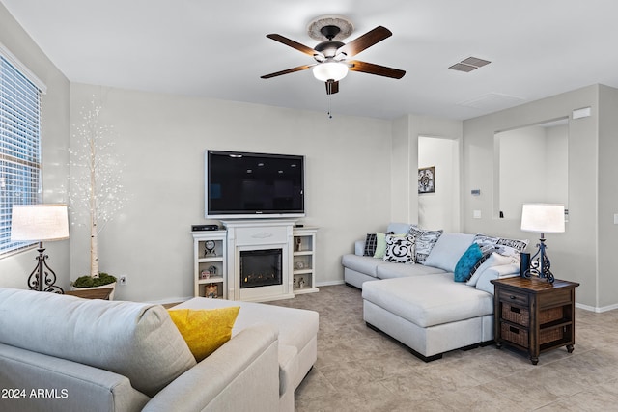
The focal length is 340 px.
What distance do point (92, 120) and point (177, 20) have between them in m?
2.06

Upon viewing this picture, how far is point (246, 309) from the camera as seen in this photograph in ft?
8.21

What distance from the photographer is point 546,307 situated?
2604mm

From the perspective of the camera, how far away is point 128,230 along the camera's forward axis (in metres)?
3.99

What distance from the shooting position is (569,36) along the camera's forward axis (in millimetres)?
2746

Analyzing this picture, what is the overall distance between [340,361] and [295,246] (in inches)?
93.2

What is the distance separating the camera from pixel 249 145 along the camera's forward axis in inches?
181

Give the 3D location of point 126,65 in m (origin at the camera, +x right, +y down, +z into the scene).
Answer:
(-1.80, -1.39, 3.32)

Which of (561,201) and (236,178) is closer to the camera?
(236,178)

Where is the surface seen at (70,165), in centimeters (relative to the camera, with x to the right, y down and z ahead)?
(-265, -45, 373)

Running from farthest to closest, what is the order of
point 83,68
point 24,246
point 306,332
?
point 83,68 → point 24,246 → point 306,332

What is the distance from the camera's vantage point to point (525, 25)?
2588 millimetres

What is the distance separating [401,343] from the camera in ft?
9.61

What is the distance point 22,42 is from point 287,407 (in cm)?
328

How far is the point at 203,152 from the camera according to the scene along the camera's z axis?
14.3 ft

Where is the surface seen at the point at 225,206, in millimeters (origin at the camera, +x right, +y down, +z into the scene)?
(-1084, 13, 4352)

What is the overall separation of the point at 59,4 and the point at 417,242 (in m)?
4.29

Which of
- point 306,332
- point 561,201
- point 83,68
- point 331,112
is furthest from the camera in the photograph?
point 561,201

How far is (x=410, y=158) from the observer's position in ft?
16.9

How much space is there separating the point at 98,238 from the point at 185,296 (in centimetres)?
123

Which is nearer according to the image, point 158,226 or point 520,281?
point 520,281

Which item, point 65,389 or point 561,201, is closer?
point 65,389

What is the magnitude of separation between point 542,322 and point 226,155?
12.2 ft
